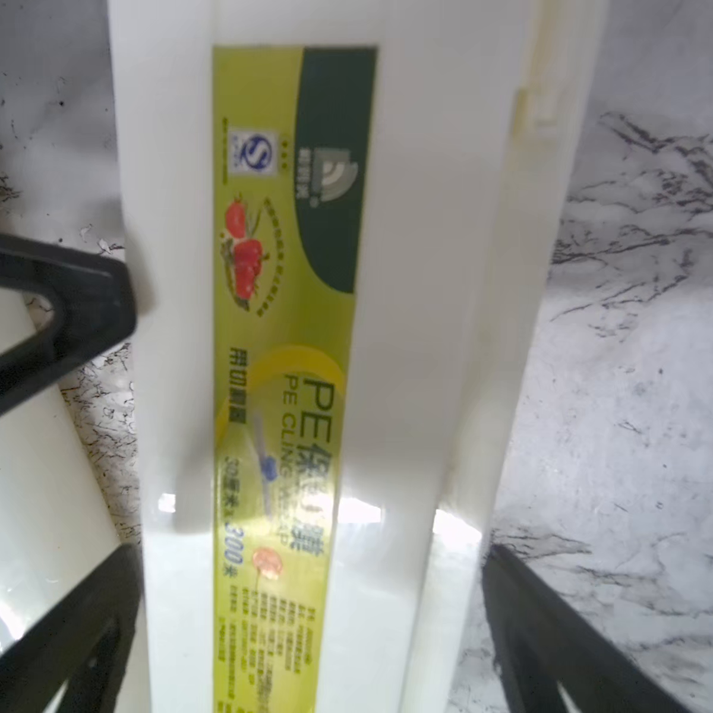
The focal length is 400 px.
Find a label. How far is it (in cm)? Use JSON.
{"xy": [290, 95], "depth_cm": 7.5}
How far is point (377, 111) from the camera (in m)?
0.07
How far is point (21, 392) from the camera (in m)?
0.08
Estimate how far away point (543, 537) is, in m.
0.17
